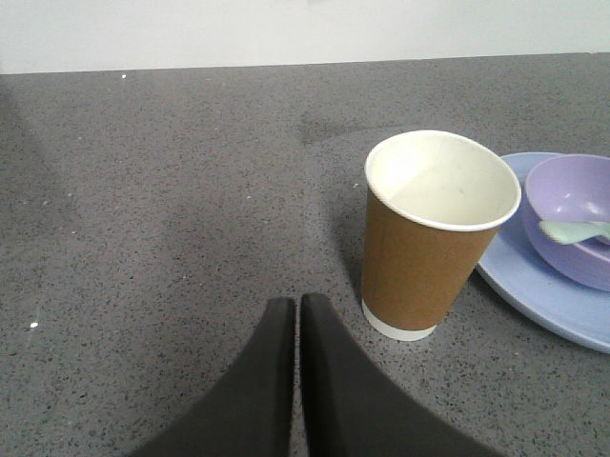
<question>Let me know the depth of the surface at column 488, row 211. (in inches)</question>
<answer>11.2</answer>
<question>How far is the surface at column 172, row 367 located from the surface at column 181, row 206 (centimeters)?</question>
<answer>16.1</answer>
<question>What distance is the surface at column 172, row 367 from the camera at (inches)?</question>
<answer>12.4</answer>
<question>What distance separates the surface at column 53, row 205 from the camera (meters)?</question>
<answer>0.429</answer>
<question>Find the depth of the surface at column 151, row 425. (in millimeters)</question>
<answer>287</answer>
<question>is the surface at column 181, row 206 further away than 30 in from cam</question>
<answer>No</answer>
